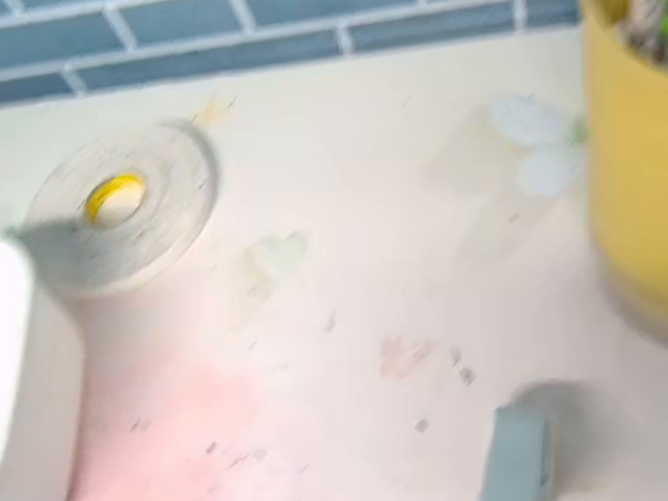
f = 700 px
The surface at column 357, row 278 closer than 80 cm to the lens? Yep.
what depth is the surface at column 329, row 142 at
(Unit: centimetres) 46 cm.
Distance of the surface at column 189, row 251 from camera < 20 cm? Nope.
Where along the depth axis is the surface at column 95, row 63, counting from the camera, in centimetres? 58 cm.
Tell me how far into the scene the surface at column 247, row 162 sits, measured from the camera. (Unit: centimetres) 47 cm.
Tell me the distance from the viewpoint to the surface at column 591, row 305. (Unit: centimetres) 34 cm.
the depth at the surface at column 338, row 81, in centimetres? 49 cm.
